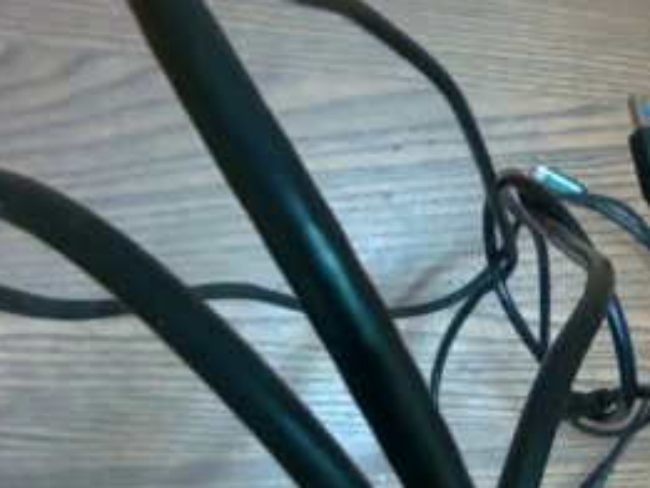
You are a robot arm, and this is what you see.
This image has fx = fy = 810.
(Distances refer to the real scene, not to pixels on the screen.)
The vector from the point at column 456, row 225 to the point at column 125, row 165 has a length of 16.1 centimeters.
From the lens, the point at column 362, row 1 is about 44.5 centimeters away.
The estimated distance from the point at column 603, row 397 to the point at column 362, row 1 is 24.6 centimeters.
